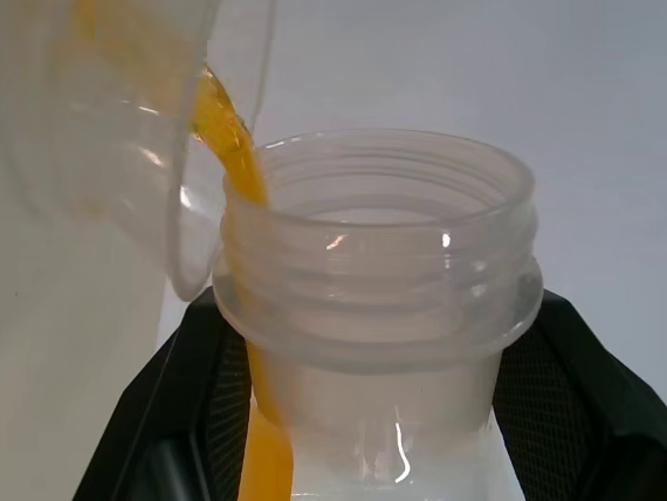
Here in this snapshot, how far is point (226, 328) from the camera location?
7.0 cm

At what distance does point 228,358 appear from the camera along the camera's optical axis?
0.220 ft

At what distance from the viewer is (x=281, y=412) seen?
0.261 feet

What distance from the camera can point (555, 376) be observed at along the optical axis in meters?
0.068

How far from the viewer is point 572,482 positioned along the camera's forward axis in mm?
66

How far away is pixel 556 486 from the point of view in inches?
2.70

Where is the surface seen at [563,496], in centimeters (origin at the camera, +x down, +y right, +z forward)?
(3.5, 3.3, 6.7)

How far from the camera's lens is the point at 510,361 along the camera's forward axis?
7.7cm

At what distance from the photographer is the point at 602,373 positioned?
2.59 inches

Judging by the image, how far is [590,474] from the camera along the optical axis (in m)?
0.063

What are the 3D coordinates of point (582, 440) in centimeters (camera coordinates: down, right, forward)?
(2.6, 3.4, 6.4)

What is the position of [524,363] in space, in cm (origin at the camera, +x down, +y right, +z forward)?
(1.8, 3.0, 7.4)
